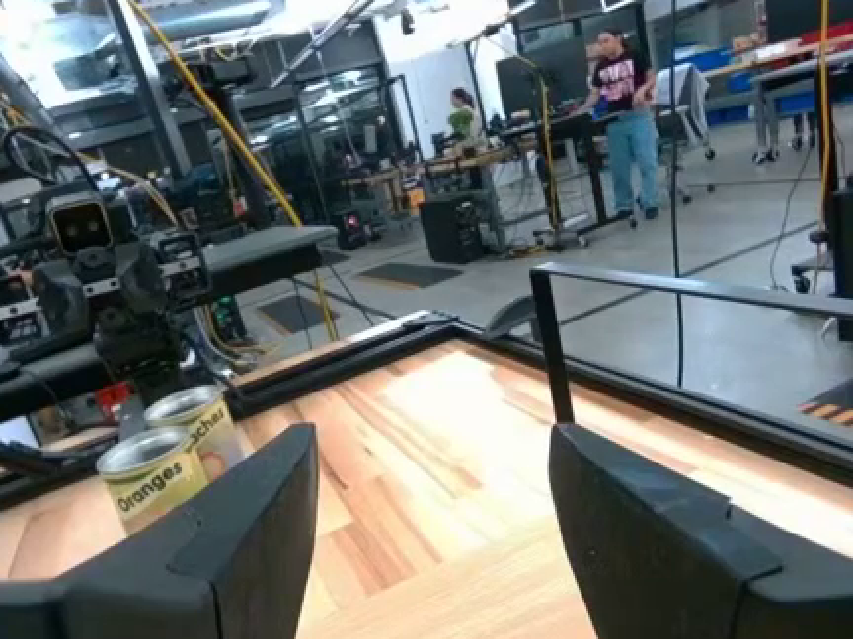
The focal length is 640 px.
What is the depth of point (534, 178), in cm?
501.8
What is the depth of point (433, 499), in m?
0.483
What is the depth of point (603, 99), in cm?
416.8
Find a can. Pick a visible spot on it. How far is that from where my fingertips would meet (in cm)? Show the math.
Where the fingertips would meet: pixel (444, 447), depth ≈ 10.9 cm
Can: pixel (147, 468), depth ≈ 43.5 cm
Ahead = object depth - fingertip depth = 43.5 - 10.9 = 32.6 cm
Right of the fingertips ≈ -17.1 cm
Down from the fingertips ≈ 7.0 cm
Total distance = sqrt(ahead^2 + right^2 + down^2) = sqrt(32.6^2 + (-17.1)^2 + 7.0^2) = 37.5 cm
